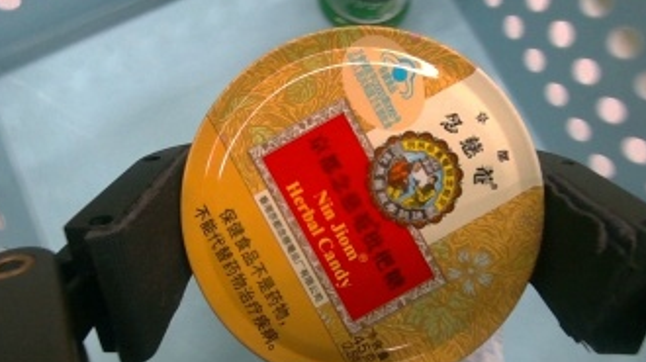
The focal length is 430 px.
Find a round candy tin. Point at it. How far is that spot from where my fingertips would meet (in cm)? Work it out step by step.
Where the fingertips would meet: at (343, 194), depth ≈ 10.8 cm
Round candy tin: at (363, 198), depth ≈ 7.3 cm
Ahead = object depth - fingertip depth = 7.3 - 10.8 = -3.5 cm
Right of the fingertips ≈ 0.2 cm
Down from the fingertips ≈ 0.2 cm
Total distance = √(ahead² + right² + down²) = √((-3.5)² + 0.2² + 0.2²) = 3.5 cm
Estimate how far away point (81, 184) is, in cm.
16.1
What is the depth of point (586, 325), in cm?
6.7
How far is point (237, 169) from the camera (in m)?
0.074
